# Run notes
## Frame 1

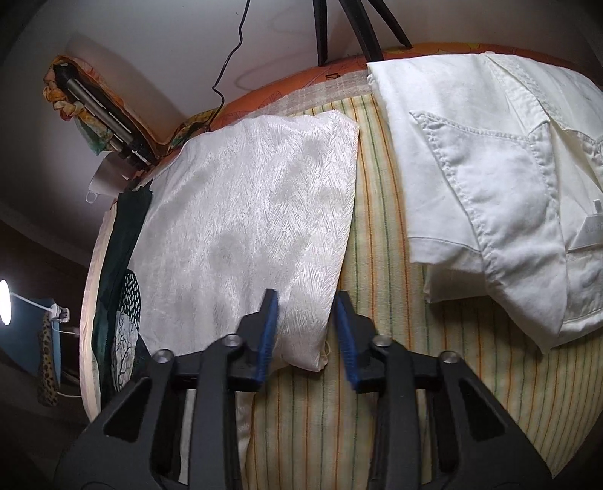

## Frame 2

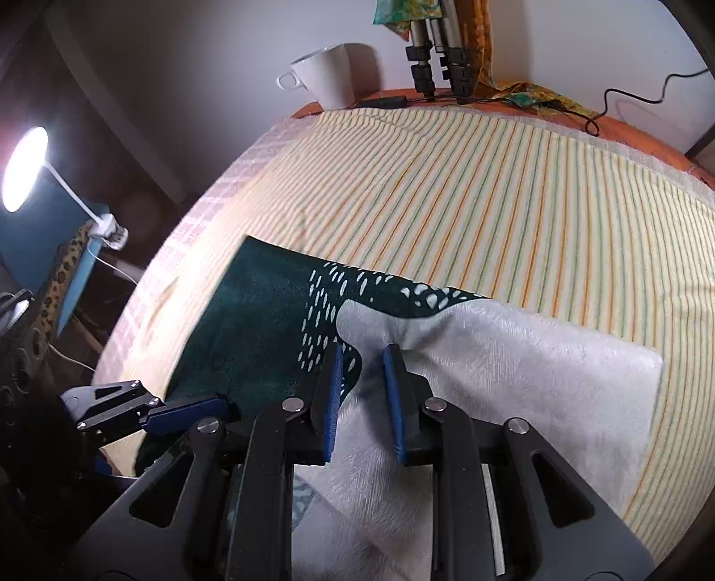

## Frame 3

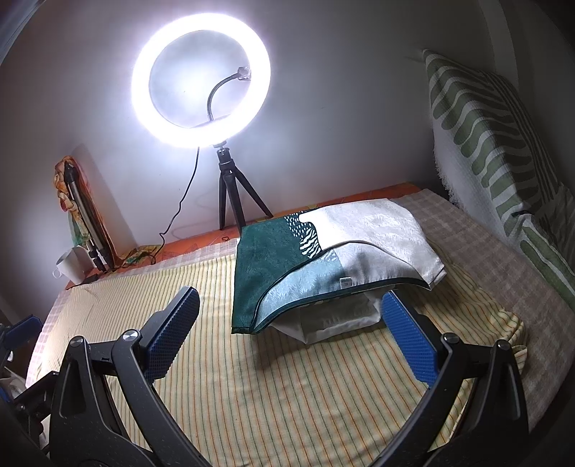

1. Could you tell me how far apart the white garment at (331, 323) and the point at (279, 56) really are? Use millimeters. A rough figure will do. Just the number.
510
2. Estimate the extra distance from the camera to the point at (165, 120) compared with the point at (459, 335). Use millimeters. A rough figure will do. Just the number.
146
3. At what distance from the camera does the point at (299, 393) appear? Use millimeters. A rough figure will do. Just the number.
212
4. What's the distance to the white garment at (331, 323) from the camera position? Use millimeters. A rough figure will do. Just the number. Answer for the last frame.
256
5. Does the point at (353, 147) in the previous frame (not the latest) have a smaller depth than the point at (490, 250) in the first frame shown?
No.
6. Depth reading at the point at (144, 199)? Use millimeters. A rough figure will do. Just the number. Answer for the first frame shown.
302
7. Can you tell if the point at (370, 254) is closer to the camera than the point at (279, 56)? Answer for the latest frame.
Yes.
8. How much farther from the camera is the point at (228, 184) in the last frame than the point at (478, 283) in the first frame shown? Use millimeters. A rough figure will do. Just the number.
346
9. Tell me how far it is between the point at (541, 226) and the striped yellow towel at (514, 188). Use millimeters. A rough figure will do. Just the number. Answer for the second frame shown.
40
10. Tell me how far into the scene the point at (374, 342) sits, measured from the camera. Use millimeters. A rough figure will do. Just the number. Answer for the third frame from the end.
73
